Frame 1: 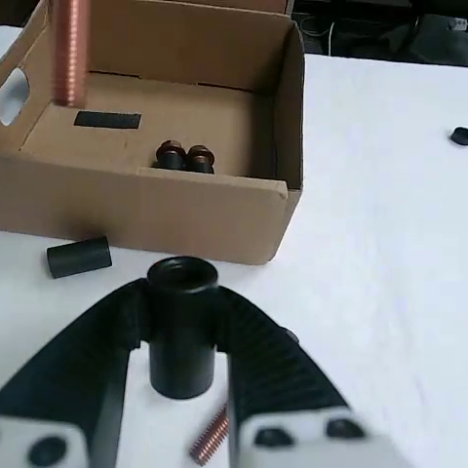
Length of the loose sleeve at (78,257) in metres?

0.03 m

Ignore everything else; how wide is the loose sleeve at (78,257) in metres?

0.02 m

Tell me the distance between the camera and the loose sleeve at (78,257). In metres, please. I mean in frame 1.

0.24 m

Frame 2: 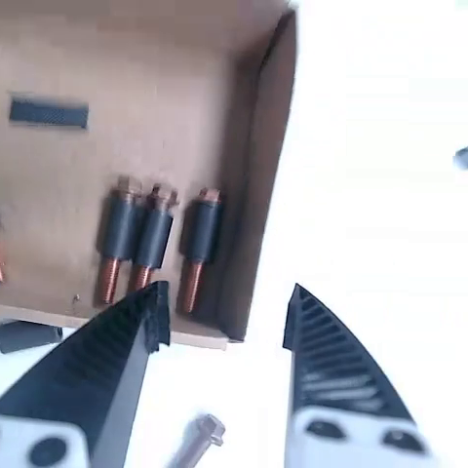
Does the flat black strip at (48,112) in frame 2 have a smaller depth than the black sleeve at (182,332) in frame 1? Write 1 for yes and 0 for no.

0

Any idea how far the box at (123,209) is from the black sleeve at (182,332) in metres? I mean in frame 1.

0.13 m

